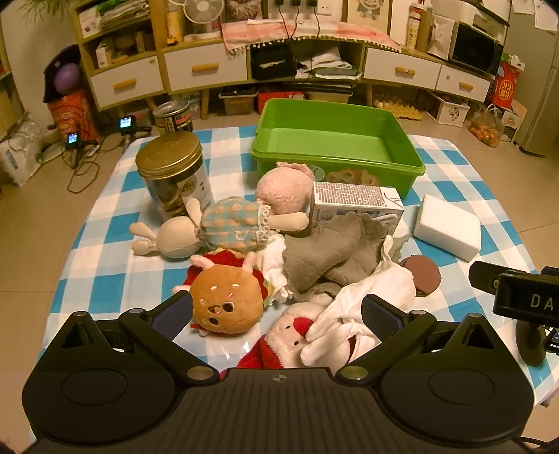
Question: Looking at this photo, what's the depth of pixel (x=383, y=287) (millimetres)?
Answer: 220

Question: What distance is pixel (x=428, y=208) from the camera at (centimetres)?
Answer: 32.4

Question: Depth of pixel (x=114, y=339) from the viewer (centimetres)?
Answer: 8.0

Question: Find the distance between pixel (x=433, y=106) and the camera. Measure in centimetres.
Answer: 127.0

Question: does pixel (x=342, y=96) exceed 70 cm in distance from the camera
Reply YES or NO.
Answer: YES

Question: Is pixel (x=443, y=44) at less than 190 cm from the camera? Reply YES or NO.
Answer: YES

